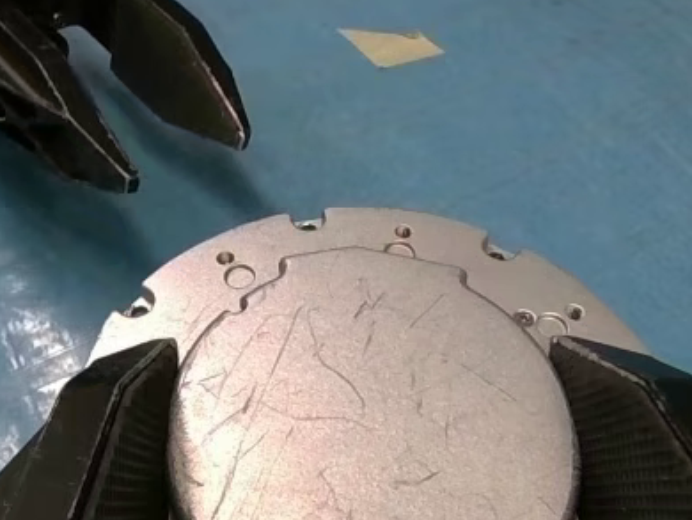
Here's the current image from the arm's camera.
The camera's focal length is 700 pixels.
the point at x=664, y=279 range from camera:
0.181 metres
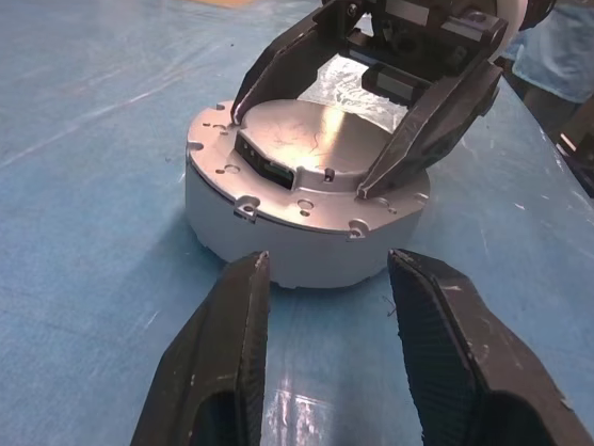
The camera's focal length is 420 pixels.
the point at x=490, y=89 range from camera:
0.150 metres
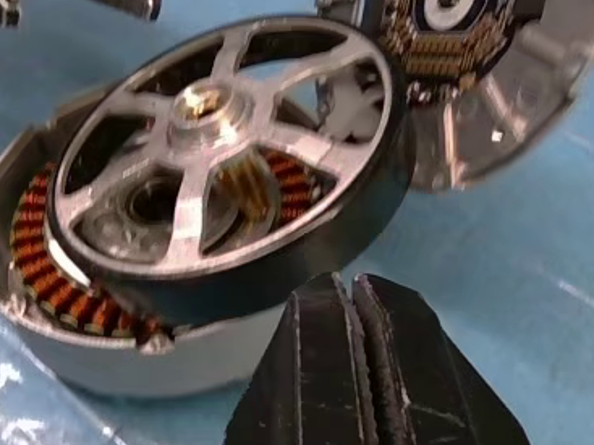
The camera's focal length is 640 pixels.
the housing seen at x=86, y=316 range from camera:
0.144 metres
